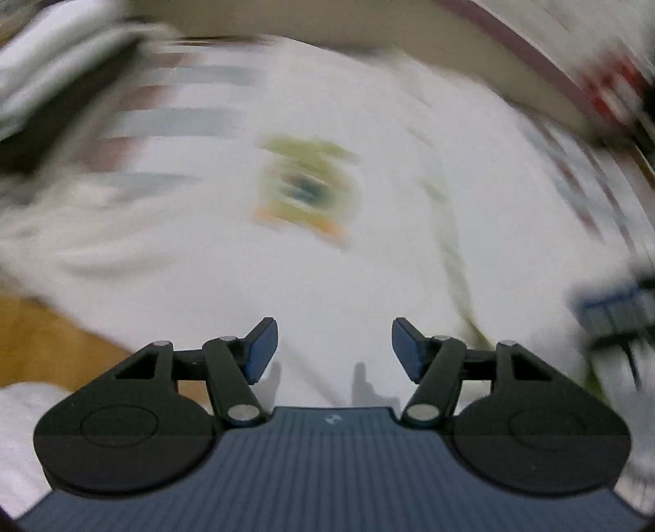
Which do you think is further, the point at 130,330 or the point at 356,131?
the point at 356,131

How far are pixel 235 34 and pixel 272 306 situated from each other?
56.8 centimetres

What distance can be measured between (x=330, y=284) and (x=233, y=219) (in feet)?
0.462

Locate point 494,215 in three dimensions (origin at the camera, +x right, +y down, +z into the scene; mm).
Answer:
(224, -67, 374)

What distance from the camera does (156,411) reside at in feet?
0.186

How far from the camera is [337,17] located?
452 mm

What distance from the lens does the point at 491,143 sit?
1.432 ft

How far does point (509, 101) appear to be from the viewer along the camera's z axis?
54.5 centimetres

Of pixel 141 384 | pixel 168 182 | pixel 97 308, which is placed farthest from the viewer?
pixel 168 182

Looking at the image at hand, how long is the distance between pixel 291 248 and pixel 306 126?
17.3 centimetres

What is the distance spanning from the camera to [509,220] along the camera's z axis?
37.4cm

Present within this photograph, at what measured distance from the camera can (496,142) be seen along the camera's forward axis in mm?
442

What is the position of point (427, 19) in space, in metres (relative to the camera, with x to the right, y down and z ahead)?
(0.185, -0.472, 0.425)

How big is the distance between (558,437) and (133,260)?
38.7 cm

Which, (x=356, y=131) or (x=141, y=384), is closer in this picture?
(x=141, y=384)

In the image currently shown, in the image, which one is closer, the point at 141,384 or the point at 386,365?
the point at 141,384

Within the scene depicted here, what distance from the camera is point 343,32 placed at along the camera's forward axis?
1.577 feet

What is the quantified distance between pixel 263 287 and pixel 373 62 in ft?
1.555

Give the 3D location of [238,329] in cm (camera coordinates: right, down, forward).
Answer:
(-9.8, 6.9, 31.0)

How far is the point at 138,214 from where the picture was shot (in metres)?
0.336

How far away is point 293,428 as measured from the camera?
0.059m

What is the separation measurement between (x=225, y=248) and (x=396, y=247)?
20.5 centimetres

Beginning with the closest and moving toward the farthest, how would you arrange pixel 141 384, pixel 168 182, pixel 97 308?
pixel 141 384 → pixel 97 308 → pixel 168 182
